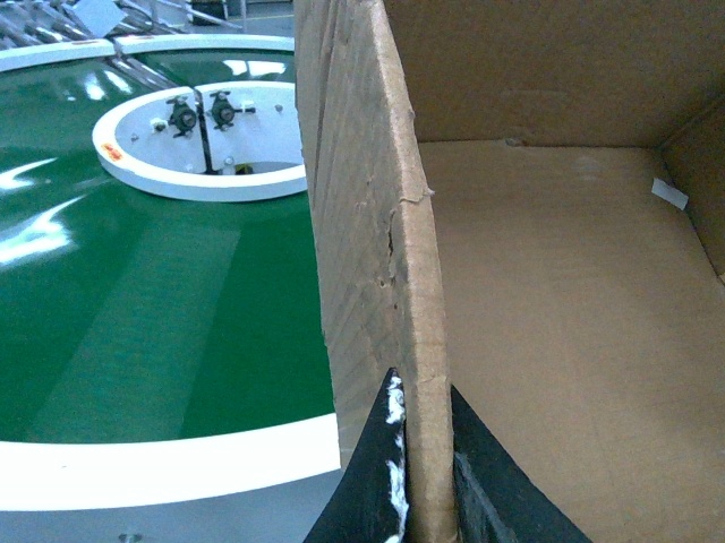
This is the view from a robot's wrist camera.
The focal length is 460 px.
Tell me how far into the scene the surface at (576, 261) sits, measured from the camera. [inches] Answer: 12.7
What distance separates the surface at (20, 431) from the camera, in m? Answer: 0.454
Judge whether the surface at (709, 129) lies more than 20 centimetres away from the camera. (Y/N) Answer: Y
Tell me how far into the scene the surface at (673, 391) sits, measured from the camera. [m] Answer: 0.292
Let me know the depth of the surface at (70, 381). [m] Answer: 0.516
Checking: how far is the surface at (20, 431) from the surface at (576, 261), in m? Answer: 0.536
